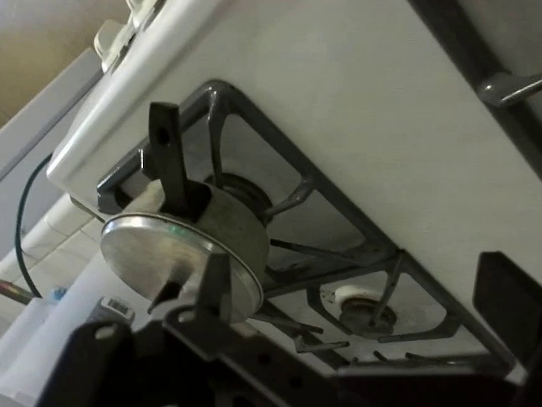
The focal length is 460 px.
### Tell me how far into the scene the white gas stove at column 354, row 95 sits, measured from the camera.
33.1cm

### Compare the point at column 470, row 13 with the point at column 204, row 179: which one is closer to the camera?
the point at column 470, row 13

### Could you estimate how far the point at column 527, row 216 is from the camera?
35.2cm

